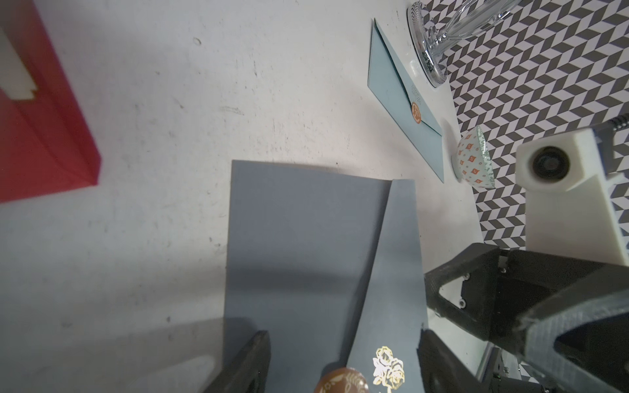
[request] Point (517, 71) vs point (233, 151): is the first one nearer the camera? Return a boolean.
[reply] False
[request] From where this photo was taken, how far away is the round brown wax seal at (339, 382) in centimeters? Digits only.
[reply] 10.1
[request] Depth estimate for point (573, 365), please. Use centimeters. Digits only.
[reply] 9.3
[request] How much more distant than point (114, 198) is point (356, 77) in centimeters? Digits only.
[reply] 15.0
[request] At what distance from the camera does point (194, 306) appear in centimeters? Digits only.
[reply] 8.7
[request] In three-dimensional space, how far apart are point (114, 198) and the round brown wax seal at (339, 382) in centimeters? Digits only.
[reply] 11.3
